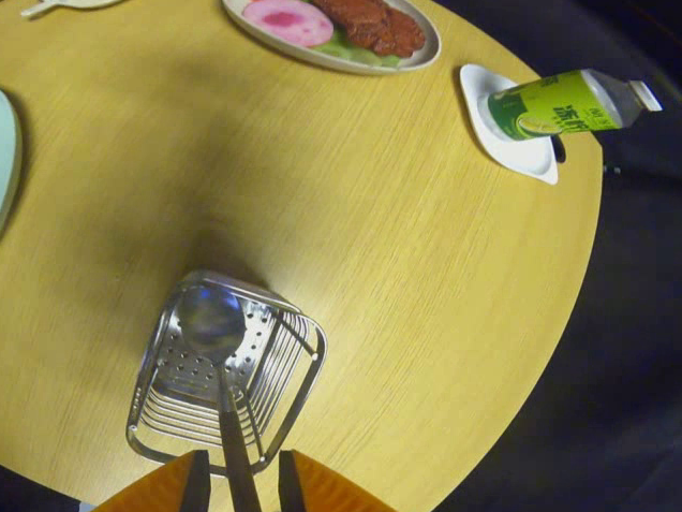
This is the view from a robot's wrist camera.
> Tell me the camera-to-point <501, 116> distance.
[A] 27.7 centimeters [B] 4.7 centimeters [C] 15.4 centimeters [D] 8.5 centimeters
[A] 27.7 centimeters
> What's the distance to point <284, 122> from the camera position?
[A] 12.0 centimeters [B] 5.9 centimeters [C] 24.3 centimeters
[C] 24.3 centimeters
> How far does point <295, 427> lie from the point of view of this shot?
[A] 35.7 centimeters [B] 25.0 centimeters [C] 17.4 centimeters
[B] 25.0 centimeters
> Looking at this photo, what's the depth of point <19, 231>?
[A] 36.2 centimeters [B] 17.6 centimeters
[B] 17.6 centimeters
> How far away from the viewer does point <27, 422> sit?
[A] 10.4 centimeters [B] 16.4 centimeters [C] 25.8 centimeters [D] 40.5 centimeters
[B] 16.4 centimeters
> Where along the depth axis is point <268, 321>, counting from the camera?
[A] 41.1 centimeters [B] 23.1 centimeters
[B] 23.1 centimeters
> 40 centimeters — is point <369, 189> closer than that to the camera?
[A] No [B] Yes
[B] Yes
